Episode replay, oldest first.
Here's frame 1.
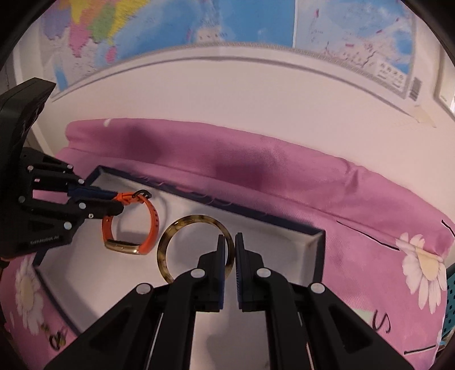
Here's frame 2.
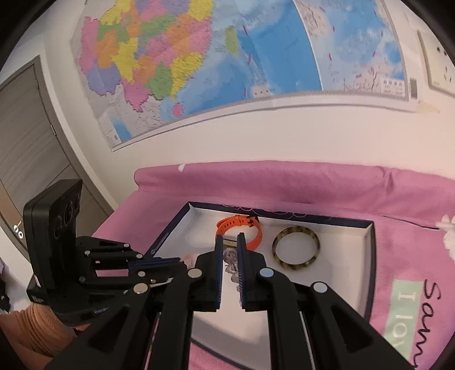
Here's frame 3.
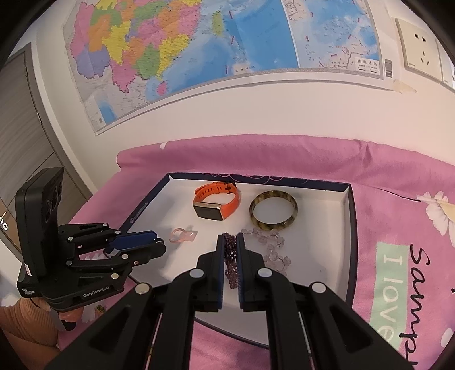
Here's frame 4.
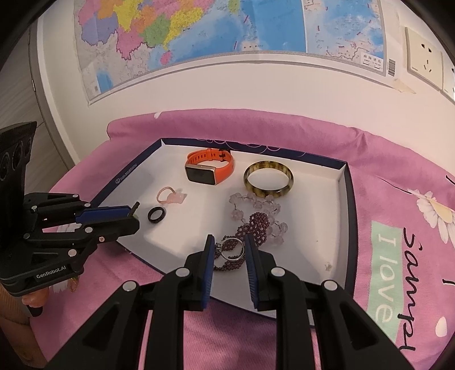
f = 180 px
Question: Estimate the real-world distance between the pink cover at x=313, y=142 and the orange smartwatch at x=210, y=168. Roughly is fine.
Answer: About 7 in.

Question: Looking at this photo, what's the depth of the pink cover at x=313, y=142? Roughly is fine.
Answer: About 10 in.

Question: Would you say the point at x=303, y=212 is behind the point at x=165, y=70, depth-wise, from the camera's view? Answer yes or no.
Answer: No.

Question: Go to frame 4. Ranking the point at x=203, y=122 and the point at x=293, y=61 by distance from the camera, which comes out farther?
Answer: The point at x=203, y=122.

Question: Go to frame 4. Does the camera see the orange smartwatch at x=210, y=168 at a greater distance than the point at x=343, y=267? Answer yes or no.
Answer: Yes.

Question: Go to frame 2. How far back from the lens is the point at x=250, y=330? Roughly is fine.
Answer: About 6 in.

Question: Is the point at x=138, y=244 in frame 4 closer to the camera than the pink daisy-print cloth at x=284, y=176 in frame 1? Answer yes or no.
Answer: Yes.

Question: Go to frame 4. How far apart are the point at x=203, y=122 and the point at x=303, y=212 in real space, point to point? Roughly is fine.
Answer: About 10 in.

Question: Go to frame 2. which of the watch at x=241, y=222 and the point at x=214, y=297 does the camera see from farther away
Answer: The watch at x=241, y=222.

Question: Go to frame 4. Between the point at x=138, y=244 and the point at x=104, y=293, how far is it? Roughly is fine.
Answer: About 3 in.

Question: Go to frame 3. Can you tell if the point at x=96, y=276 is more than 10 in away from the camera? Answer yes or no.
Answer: No.

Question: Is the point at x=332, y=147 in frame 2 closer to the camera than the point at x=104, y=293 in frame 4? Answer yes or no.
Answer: No.

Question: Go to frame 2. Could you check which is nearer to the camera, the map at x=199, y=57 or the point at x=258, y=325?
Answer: The point at x=258, y=325.

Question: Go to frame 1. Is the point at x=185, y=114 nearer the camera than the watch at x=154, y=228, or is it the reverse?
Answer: The watch at x=154, y=228.

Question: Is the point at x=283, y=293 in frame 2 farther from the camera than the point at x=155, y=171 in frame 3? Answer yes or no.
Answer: No.

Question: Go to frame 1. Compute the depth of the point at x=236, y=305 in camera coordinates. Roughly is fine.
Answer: About 5 in.

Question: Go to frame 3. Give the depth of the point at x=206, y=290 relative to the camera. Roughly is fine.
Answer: About 3 in.

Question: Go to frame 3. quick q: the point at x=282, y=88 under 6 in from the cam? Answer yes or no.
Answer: No.

